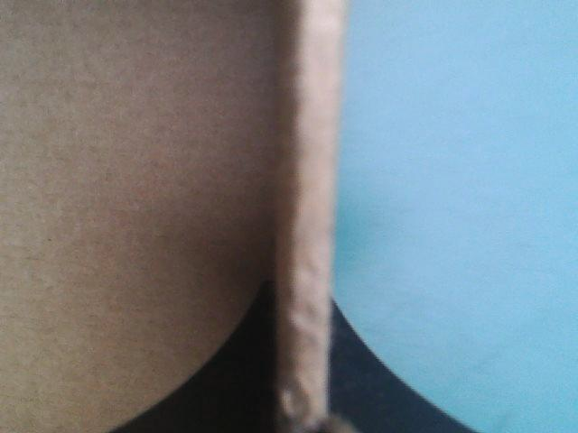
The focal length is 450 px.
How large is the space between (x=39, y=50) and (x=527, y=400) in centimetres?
25.6

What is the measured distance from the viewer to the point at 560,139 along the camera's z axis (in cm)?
19.2

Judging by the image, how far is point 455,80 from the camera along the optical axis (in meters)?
0.19

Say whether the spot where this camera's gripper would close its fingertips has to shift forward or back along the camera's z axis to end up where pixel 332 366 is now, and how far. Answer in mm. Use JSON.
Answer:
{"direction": "back", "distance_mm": 44}

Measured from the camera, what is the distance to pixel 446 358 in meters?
0.21

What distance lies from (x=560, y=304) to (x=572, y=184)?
55mm

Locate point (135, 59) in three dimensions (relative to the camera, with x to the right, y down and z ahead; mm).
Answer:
(-57, -50, 167)

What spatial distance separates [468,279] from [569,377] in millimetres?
69

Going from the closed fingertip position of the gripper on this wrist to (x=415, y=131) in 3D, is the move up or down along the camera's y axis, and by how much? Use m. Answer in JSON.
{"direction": "up", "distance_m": 0.060}

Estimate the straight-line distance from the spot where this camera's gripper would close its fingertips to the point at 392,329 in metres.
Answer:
0.10

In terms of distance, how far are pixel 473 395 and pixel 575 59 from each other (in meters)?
0.15

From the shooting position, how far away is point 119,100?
0.556 feet

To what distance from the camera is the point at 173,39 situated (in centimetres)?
16.6

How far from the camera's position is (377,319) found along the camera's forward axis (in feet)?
0.67

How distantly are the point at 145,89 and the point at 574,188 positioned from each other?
184 mm

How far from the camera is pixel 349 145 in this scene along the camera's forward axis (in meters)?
0.19

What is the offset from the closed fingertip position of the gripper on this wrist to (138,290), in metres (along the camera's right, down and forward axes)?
(-0.062, 0.006, 0.060)

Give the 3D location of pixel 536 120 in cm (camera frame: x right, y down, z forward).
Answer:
(10.5, -3.2, 19.0)

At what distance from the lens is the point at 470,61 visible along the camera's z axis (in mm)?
185

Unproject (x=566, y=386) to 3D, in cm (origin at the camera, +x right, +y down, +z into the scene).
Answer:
(13.0, 8.9, 20.9)

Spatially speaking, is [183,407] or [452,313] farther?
[452,313]

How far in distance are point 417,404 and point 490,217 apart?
15.0 centimetres

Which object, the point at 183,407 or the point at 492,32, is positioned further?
the point at 492,32

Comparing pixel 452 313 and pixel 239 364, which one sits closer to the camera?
pixel 239 364

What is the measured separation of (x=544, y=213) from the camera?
0.20m
